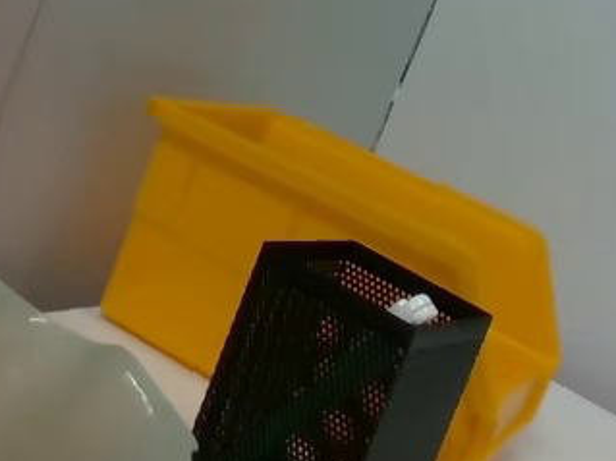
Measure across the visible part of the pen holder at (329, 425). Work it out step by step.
Actual span ≈ 9.4 cm
Edges: (217, 364), (437, 453)
Span in the image = √((437 − 217)² + (453 − 364)²) = 237 px
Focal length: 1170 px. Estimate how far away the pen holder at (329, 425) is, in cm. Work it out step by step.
Distance = focal length × actual span / span in the image = 1170 × 9.4 / 237 = 46.4 cm
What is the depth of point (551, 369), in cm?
61.9
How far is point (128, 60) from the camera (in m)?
0.628
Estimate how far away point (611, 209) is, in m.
0.853
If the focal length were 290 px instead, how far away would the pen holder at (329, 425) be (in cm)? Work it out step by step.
Distance = focal length × actual span / span in the image = 290 × 9.4 / 237 = 11.5 cm
